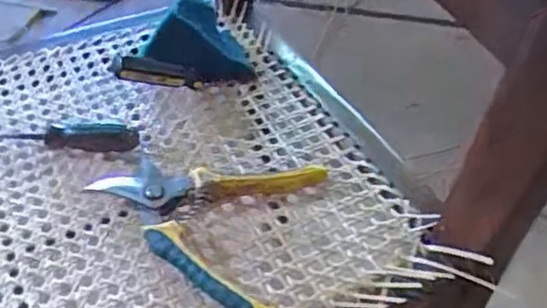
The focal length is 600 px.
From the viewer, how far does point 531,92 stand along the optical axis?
0.32 meters

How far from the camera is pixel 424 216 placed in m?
0.46

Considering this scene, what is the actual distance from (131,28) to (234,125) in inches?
7.37

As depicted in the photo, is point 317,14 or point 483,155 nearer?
point 483,155

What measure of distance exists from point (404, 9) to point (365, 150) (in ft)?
3.07

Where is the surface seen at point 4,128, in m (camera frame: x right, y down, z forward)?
(-0.251, -0.023, 0.553)

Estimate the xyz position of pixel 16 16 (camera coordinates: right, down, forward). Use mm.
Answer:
(-709, -380, 1627)

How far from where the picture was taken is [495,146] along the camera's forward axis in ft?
1.19

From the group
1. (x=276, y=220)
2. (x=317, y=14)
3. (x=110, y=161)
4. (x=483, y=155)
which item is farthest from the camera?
(x=317, y=14)

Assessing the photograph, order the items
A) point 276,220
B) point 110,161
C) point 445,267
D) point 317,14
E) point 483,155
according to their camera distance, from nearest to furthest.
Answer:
1. point 483,155
2. point 445,267
3. point 276,220
4. point 110,161
5. point 317,14

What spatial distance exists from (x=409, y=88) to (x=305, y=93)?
2.058 ft

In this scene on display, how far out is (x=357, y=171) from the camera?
49.0 centimetres

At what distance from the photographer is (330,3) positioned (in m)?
1.40

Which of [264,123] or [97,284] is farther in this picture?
[264,123]

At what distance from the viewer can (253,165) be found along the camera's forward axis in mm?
505

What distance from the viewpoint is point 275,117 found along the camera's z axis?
538 mm

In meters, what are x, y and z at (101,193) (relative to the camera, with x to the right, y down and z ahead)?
(-0.139, 0.032, 0.483)

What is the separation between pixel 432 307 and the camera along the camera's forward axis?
1.362 feet

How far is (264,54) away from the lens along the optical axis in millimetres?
599

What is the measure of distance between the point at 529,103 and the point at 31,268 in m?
0.36

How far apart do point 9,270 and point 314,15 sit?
3.527ft

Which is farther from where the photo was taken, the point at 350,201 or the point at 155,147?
the point at 155,147

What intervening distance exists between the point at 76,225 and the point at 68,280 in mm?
48
